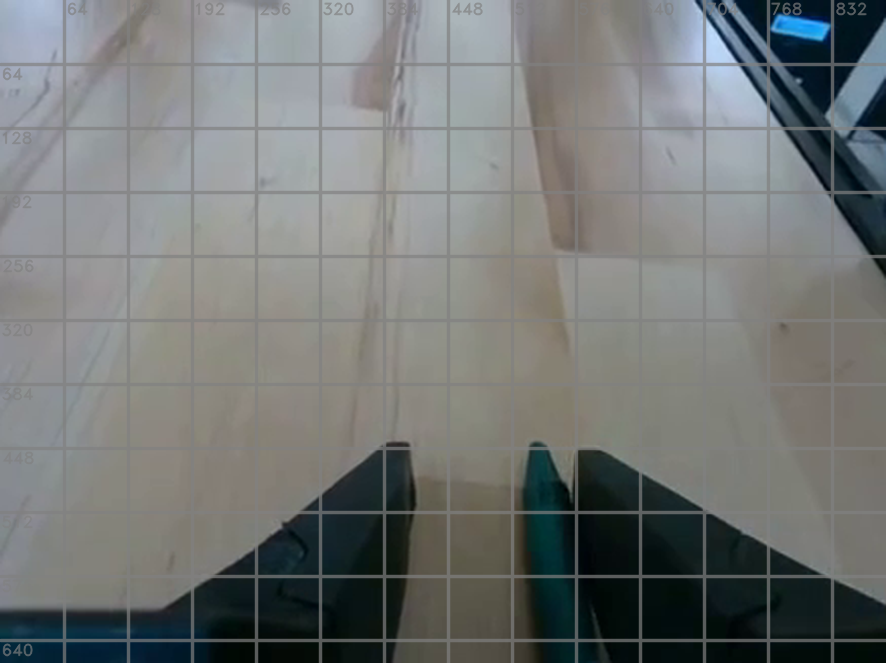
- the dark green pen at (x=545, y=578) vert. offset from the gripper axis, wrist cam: Down: 8 mm.
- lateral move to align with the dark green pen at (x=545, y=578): Right: 6 mm.
